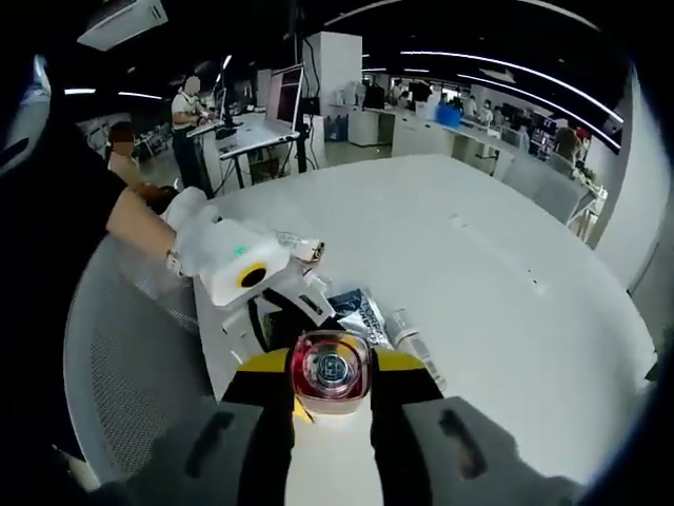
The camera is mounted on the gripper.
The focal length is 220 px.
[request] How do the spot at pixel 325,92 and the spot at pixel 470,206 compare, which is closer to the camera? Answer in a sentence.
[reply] Pretty sure it's the spot at pixel 470,206.
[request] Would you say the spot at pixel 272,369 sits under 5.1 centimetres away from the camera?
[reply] Nope
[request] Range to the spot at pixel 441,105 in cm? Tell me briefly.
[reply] Around 205.3 centimetres.
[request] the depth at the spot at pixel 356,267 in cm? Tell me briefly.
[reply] About 37.4 centimetres from the camera.
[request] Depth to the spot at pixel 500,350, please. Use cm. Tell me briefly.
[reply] Approximately 23.7 centimetres.
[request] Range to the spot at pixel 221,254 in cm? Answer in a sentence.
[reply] The depth is 14.0 centimetres.
